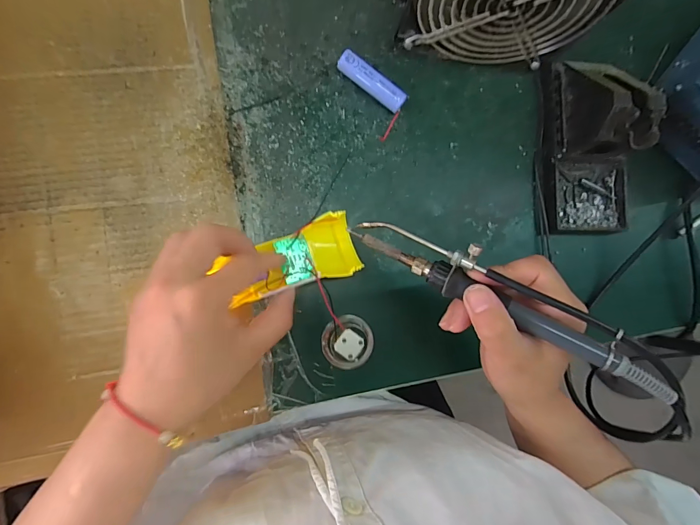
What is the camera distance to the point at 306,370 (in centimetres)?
31.7

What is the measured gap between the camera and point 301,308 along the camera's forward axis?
32.1 centimetres

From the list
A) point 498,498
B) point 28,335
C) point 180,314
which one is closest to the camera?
point 180,314

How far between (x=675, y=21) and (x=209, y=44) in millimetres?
420

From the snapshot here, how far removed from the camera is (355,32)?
328 mm

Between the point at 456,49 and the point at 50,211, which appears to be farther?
the point at 456,49

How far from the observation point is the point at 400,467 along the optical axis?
9.46 inches

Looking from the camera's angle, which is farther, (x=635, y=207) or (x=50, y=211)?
(x=635, y=207)

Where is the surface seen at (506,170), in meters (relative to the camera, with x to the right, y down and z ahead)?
(0.144, -0.085, 0.346)

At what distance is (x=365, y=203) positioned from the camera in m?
0.332

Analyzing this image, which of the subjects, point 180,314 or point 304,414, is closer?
point 180,314

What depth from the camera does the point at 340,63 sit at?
31.3 centimetres

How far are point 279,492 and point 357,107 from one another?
30.1 cm

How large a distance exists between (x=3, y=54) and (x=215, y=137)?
0.528ft

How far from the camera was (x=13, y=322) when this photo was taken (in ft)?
0.923

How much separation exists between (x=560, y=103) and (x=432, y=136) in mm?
117

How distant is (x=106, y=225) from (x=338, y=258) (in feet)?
0.604

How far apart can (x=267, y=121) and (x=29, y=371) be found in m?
0.267

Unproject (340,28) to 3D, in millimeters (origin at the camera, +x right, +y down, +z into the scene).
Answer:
(-8, -204, 326)

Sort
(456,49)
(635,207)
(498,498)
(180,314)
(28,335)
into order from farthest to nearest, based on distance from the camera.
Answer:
(635,207), (456,49), (28,335), (498,498), (180,314)

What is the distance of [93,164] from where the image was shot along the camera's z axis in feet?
0.956

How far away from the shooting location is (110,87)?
0.294m

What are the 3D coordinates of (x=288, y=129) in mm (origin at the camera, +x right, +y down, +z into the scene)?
(-53, -114, 322)
